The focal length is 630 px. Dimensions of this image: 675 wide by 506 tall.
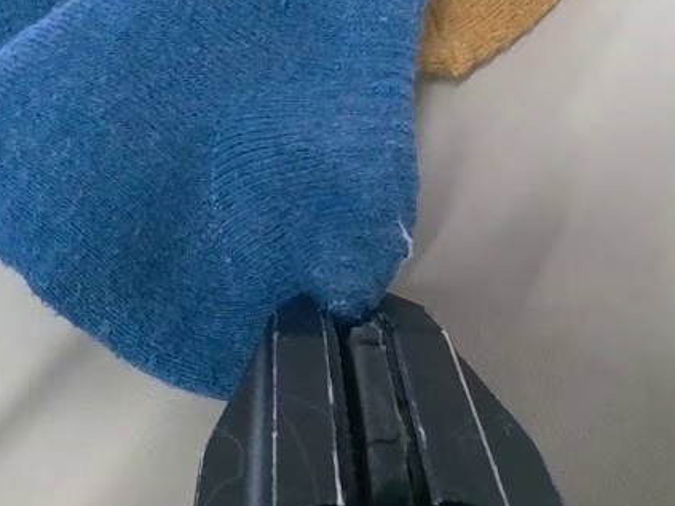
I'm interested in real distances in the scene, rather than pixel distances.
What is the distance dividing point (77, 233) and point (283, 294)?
32 mm

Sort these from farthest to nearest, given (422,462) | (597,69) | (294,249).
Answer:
(597,69), (294,249), (422,462)

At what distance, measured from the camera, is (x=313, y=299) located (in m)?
0.087

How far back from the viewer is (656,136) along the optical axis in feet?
0.380

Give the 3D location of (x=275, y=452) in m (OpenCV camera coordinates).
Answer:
(-0.006, 0.019, 0.061)

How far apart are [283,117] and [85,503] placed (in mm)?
70

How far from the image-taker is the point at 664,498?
8.9 cm

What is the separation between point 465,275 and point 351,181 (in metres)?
0.025

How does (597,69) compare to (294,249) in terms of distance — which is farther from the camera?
(597,69)

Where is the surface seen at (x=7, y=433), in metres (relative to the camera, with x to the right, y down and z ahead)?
(-0.059, 0.032, 0.107)

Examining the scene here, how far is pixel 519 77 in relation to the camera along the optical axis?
12.4cm

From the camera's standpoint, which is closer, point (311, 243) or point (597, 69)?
point (311, 243)

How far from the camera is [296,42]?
0.351 ft

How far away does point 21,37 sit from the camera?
0.094m

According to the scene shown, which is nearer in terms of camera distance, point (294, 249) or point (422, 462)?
point (422, 462)

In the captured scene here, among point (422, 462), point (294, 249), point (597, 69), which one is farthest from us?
point (597, 69)

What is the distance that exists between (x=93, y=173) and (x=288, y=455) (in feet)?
0.179

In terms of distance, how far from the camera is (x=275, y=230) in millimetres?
93

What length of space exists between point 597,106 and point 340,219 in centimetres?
5.7

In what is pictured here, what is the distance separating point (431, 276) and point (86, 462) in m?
0.065

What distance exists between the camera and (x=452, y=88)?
0.409 ft

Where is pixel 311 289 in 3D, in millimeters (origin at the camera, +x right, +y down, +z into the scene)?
(-4, 5, 89)

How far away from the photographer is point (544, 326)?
10.2 centimetres
